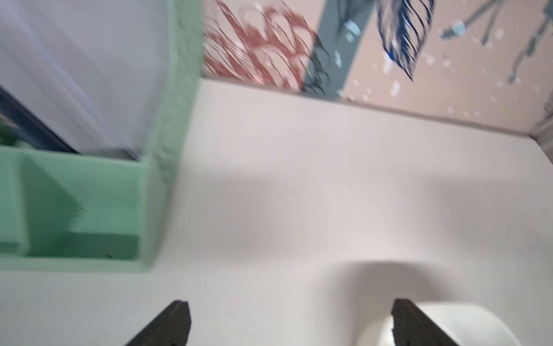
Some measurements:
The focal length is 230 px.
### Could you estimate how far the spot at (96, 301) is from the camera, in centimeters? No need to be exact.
22 centimeters, roughly.

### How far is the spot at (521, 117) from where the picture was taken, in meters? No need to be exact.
Looks like 0.56 meters.

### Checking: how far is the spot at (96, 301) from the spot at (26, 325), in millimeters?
About 47 millimeters, straight-line.

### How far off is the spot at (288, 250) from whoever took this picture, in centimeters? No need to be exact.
The spot at (288, 250) sits about 27 centimeters away.

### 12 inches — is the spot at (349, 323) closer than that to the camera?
yes

